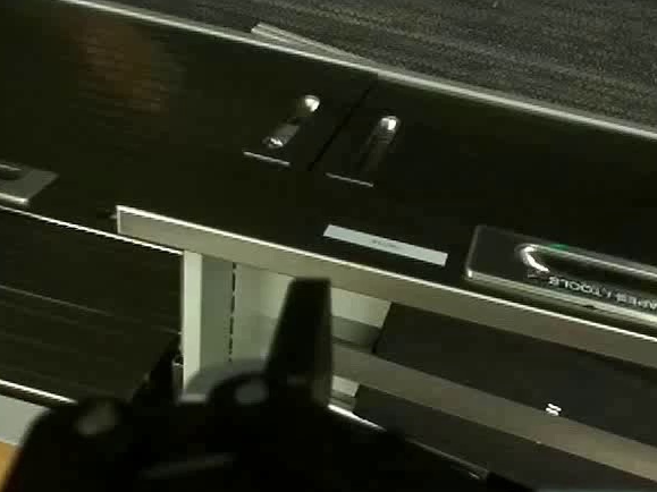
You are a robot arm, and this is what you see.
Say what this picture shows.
It shows dark cabinet-like furniture with shiny recessed handles and light-coloured edges, with a blurry black gripper in the foreground.
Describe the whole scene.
The camera looks at dark furniture with metallic recessed fittings, a pale label and light-coloured trim, tilted in the view. Below the trim are open spaces with dark panels and a pale upright support. A blurry black gripper covers part of the bottom, and a dark grey textured surface fills the top right.
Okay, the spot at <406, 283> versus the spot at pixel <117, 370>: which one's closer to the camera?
the spot at <406, 283>
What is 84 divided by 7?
84 divided by 7 is 12.
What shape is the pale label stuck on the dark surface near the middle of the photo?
The label is a long, thin rectangle.
